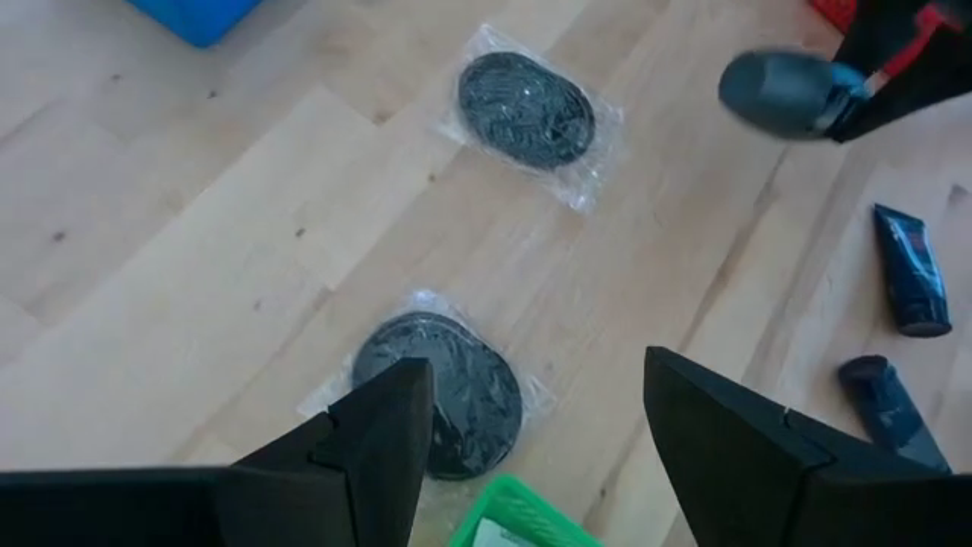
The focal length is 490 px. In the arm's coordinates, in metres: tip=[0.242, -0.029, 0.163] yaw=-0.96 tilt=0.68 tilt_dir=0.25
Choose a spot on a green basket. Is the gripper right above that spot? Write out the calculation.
Green basket: pixel (511, 503)
Where the gripper would land: (423, 399)
Offset right in the image ≈ 0.033 m
Offset up in the image ≈ -0.047 m
Image right, in the arm's axes = (cos(yaw), sin(yaw)) = (cos(-0.96), sin(-0.96)) = (0.574, -0.819)
Image up, in the arm's axes = (-sin(yaw), cos(yaw)) = (0.819, 0.574)
Move = offset right · image right + offset up · image up = 0.033 · (0.574, -0.819) + (-0.047) · (0.819, 0.574) = (-0.020, -0.054) m
New position = tip + move = (0.242, -0.029) + (-0.020, -0.054) = (0.222, -0.083) m
Distance to move = √((-0.020)² + (-0.054)²) = 0.058 m
Lined up (within 0.02 m)? 0.058 ≥ 0.02, so no
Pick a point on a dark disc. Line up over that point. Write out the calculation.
Dark disc: pixel (477, 412)
Where the gripper would land: (423, 399)
Offset right in the image ≈ 0.028 m
Offset up in the image ≈ -0.006 m
Image right, in the arm's axes = (cos(yaw), sin(yaw)) = (cos(-0.96), sin(-0.96)) = (0.574, -0.819)
Image up, in the arm's axes = (-sin(yaw), cos(yaw)) = (0.819, 0.574)
Move = offset right · image right + offset up · image up = 0.028 · (0.574, -0.819) + (-0.006) · (0.819, 0.574) = (0.011, -0.026) m
New position = tip + move = (0.242, -0.029) + (0.011, -0.026) = (0.253, -0.055) m
Distance to move = √(0.011² + (-0.026)²) = 0.028 m
Lined up before the move (within 0.02 m)? 0.028 ≥ 0.02, so no
